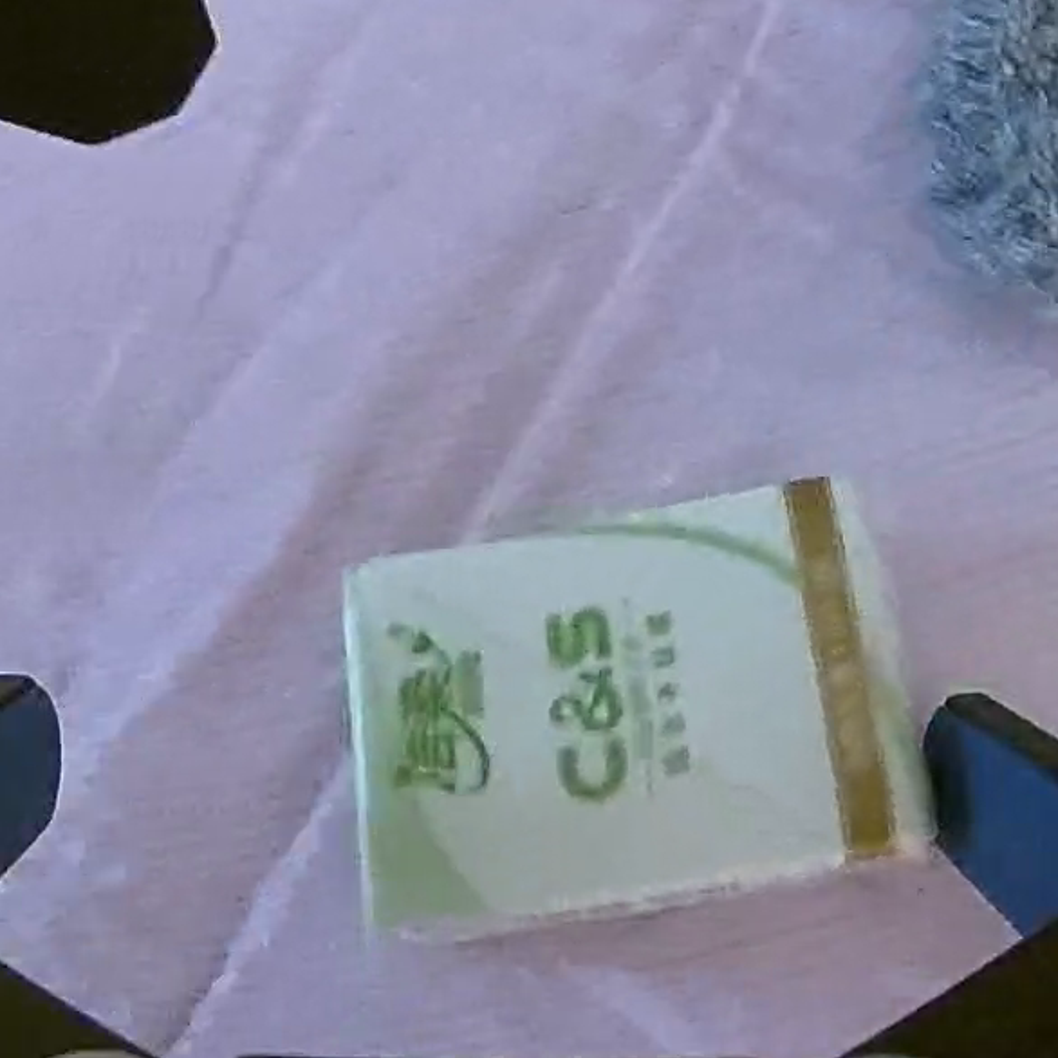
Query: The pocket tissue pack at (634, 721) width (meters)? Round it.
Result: 0.06 m
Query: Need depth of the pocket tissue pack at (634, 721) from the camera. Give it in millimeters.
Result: 143 mm
